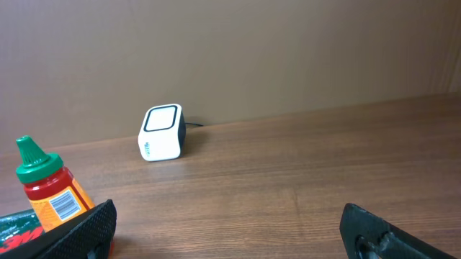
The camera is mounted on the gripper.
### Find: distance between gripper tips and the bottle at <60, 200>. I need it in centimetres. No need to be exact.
14 cm.

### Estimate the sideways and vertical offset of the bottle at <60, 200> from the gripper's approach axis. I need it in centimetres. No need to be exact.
Left by 12 cm, down by 4 cm.

